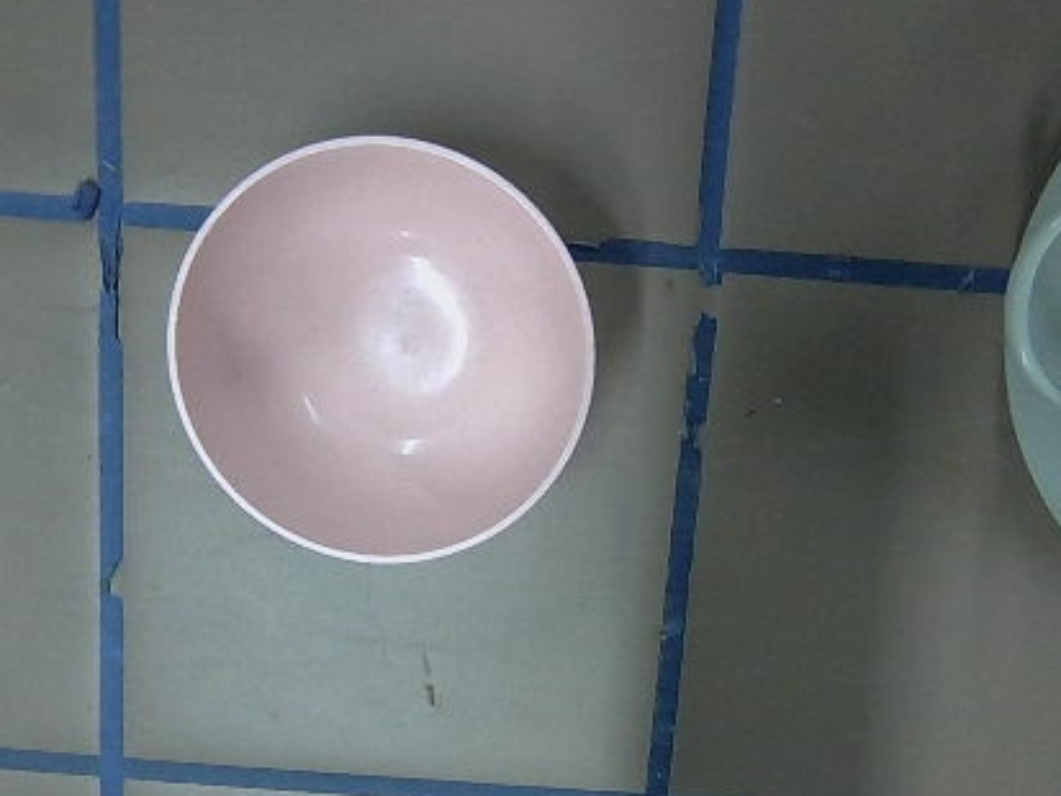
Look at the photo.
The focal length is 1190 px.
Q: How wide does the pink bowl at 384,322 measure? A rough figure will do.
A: 0.15 m
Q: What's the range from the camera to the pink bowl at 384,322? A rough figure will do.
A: 0.47 m
